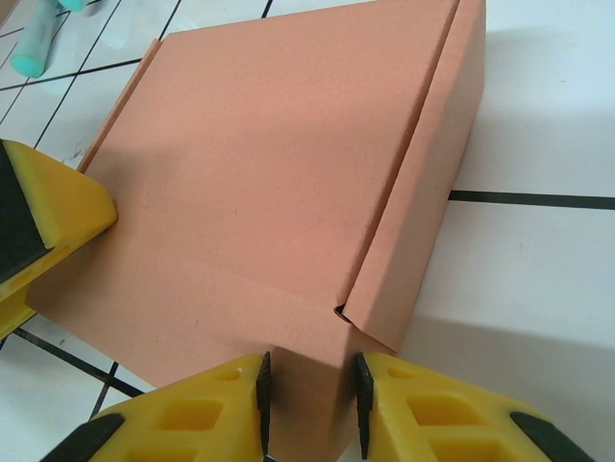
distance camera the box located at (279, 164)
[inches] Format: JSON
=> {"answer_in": 4.5}
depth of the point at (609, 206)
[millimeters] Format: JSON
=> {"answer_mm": 106}
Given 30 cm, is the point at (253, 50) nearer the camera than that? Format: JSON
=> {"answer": true}
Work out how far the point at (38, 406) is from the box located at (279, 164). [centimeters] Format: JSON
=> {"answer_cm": 17.3}
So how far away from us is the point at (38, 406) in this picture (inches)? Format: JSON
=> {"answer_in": 7.1}
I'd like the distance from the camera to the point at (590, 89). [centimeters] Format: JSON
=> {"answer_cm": 12.2}
